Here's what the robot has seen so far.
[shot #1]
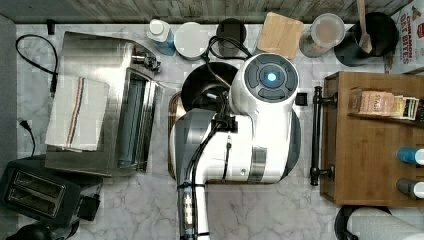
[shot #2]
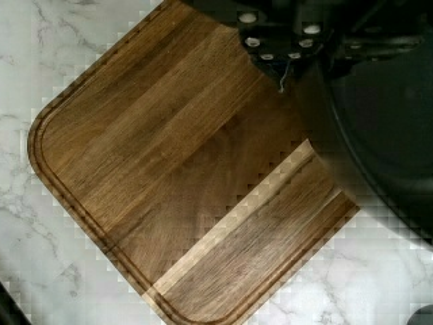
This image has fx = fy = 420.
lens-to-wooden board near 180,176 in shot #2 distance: 0.449 metres
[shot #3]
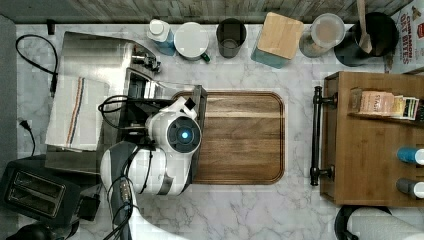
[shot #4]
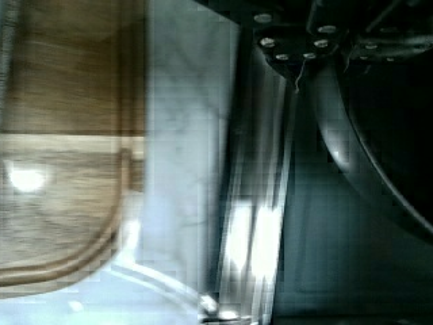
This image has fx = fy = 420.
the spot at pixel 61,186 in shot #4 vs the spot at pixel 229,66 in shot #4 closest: the spot at pixel 61,186 in shot #4
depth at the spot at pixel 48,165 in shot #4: 0.232 metres
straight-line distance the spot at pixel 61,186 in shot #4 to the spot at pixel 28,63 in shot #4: 0.068 metres
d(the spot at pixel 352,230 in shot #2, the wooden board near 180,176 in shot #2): 0.190 metres
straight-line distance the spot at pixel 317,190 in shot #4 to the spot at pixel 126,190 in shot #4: 0.122 metres
